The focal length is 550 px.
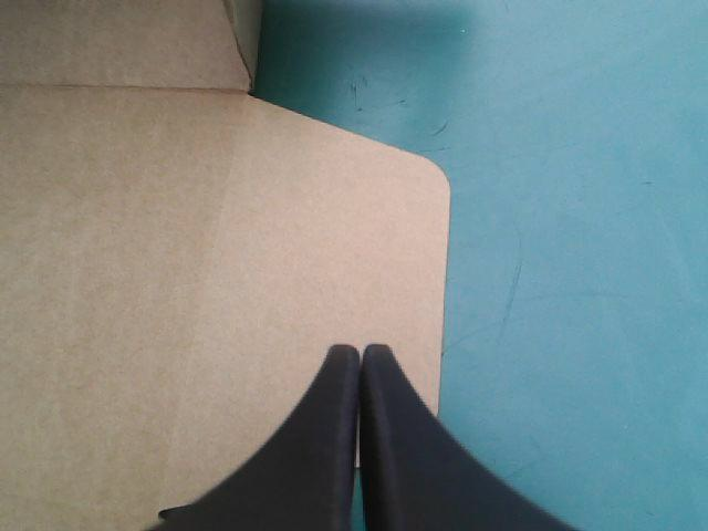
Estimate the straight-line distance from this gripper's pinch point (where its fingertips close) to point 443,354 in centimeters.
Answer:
9.0

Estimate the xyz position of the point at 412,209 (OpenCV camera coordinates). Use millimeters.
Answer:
(24, -12, 224)

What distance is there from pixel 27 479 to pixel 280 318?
10.5 centimetres

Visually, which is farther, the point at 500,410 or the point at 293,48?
the point at 293,48

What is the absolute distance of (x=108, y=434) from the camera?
20.0 centimetres

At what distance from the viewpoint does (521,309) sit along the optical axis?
209 mm

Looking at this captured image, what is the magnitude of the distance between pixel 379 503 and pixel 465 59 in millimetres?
220

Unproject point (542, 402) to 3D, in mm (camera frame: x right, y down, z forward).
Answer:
(68, 58, 196)

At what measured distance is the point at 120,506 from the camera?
0.191m

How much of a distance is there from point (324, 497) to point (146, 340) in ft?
0.544

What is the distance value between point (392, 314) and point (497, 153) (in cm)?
8.4

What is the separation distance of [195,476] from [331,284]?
83 mm

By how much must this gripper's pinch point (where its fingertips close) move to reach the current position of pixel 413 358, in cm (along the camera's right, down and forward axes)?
(2.1, 1.2, 8.1)

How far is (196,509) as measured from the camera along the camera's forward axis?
62 millimetres

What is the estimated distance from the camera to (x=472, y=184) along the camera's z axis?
0.229 m

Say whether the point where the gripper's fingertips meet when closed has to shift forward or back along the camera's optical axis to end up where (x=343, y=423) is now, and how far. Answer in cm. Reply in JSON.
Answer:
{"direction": "back", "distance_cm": 3.6}

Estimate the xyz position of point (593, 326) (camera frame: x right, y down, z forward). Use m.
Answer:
(0.089, 0.032, 0.204)

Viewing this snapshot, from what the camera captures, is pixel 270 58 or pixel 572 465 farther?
pixel 270 58

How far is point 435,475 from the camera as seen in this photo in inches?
2.83

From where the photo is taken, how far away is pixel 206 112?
250 mm

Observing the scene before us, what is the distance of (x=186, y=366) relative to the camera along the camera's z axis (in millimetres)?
208

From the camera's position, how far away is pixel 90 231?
0.232 metres

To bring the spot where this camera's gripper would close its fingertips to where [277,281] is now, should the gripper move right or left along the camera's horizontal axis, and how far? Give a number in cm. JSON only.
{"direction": "left", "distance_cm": 3.2}

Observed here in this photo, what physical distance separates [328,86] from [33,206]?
139 mm

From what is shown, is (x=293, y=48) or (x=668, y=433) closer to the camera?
(x=668, y=433)
